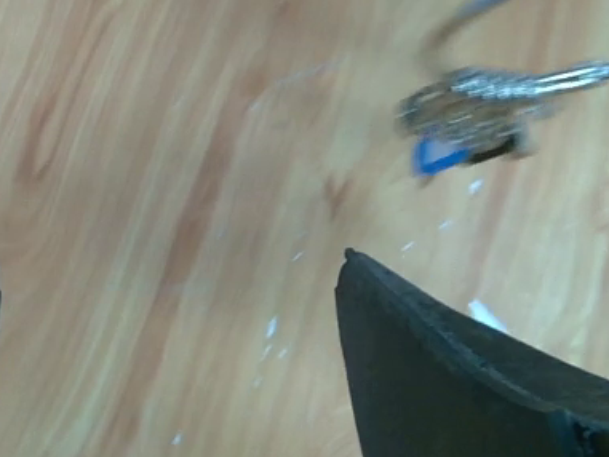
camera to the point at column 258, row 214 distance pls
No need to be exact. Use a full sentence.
Relative to the camera, the point at column 258, row 214 sits at a depth of 36 centimetres.

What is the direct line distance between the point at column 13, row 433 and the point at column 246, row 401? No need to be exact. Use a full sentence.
The Euclidean distance from the point at column 13, row 433 to the point at column 246, row 401 measures 12 centimetres.

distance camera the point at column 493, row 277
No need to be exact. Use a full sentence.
Measured from the camera, the point at column 493, row 277 is 36 centimetres away.

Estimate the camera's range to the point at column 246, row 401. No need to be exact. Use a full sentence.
The point at column 246, row 401 sits 34 centimetres from the camera.

